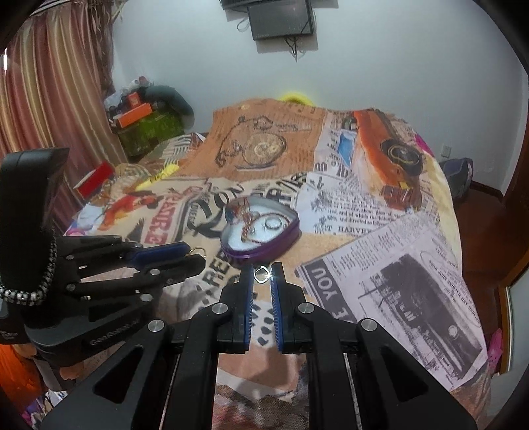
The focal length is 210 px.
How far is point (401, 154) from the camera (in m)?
0.476
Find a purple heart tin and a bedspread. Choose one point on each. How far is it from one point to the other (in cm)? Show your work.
Purple heart tin: at (261, 229), depth ≈ 25.6 cm
Bedspread: at (326, 163), depth ≈ 45.5 cm
Offset in the image plane ≈ 21.3 cm
Depth offset = 45.5 - 25.6 = 19.9 cm
Total distance = √(offset in the image plane² + depth offset²) = √(21.3² + 19.9²) = 29.1 cm
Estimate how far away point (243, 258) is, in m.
0.225
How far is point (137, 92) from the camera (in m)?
1.124
